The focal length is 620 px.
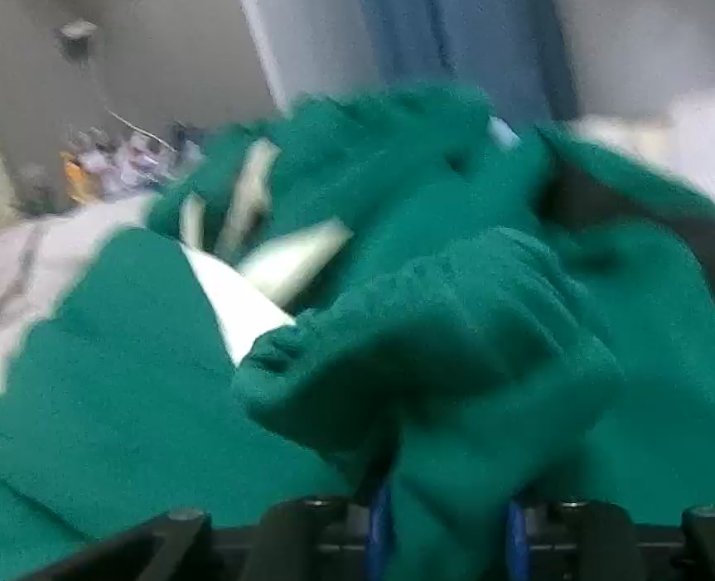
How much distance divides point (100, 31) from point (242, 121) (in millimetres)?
434

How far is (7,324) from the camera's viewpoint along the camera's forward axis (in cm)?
59.0

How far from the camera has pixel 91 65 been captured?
4.296ft

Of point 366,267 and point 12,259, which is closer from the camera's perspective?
point 366,267

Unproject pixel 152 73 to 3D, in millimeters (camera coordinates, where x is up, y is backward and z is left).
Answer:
(499, -1305, 481)

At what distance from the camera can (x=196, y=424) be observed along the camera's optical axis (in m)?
0.252

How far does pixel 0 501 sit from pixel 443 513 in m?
0.277

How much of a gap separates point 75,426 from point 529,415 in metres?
0.237

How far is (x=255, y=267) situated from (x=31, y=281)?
43.3 centimetres

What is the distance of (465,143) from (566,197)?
85 millimetres

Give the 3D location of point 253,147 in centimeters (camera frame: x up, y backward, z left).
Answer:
(12.7, -53.6, 9.5)

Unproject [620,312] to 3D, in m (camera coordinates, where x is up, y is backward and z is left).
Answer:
(-0.008, -0.219, -0.100)

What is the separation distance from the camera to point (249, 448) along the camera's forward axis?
23.7cm

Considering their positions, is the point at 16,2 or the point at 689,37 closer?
the point at 16,2

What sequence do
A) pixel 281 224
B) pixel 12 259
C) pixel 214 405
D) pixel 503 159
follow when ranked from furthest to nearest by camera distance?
pixel 12 259, pixel 281 224, pixel 503 159, pixel 214 405

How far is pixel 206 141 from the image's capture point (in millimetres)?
1287

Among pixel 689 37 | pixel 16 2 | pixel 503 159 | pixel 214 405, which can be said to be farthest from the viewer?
pixel 689 37

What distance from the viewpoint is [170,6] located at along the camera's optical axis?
1.216m

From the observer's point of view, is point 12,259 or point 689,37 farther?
point 689,37

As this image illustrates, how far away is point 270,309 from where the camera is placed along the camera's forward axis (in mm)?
285

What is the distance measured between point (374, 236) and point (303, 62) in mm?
1221

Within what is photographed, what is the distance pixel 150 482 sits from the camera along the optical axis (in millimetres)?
239

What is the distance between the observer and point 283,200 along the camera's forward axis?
497mm
